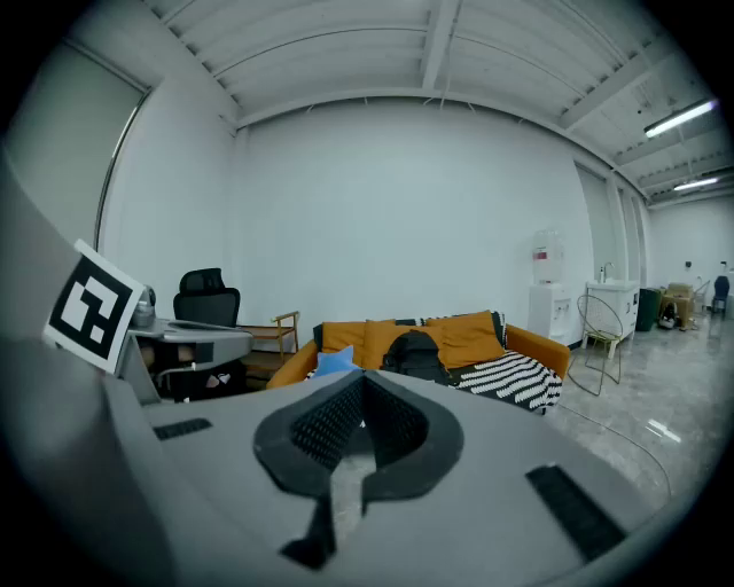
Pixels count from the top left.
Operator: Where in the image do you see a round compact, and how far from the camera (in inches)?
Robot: Not visible.
Operator: Which is nearer to us in this shot, the point at column 381, row 174 or the back cushions located at column 468, row 338?
Robot: back cushions located at column 468, row 338
Operator: How far does the camera sit from the point at column 419, row 259, in inches? No need to be exact. Leave out the unit.
Robot: 49
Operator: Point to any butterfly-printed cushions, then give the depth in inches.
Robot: Not in frame.
